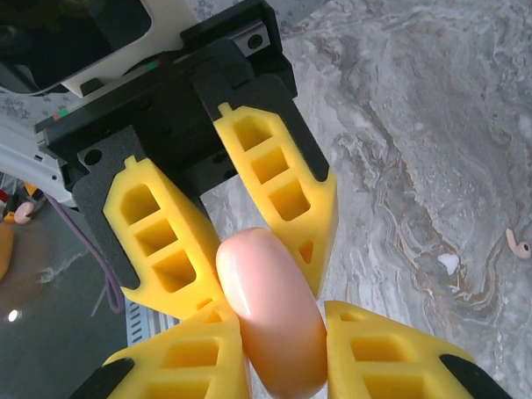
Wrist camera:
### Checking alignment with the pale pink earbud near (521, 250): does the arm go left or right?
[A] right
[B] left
[A] right

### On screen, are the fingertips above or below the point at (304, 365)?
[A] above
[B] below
[A] above

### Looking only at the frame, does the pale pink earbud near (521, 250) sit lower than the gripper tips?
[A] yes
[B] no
[B] no

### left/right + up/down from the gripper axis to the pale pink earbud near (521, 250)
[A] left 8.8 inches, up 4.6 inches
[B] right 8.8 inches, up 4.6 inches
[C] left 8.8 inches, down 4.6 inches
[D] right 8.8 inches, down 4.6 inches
[D] right 8.8 inches, down 4.6 inches

